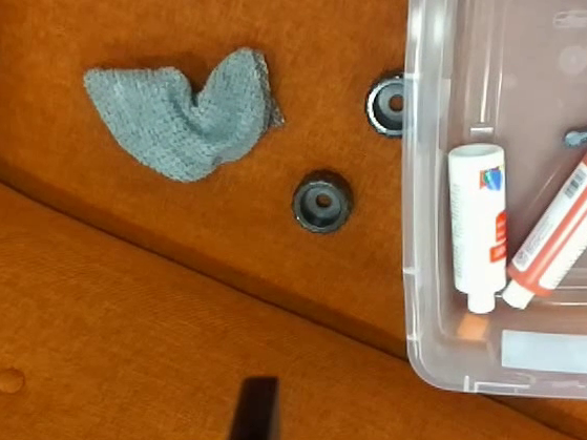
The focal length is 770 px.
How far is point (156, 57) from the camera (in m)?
0.760
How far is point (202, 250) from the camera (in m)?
0.861
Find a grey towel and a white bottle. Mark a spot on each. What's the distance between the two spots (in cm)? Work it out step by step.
Grey towel: at (183, 119), depth ~ 72.1 cm
White bottle: at (478, 221), depth ~ 73.9 cm
Difference across the image ~ 29.4 cm
Depth difference = 73.9 - 72.1 = 1.8 cm
Distance = sqrt(difference across the image**2 + depth difference**2) = sqrt(29.4**2 + 1.8**2) = 29.5 cm
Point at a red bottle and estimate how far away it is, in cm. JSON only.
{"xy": [571, 230], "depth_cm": 72.5}
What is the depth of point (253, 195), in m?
0.820
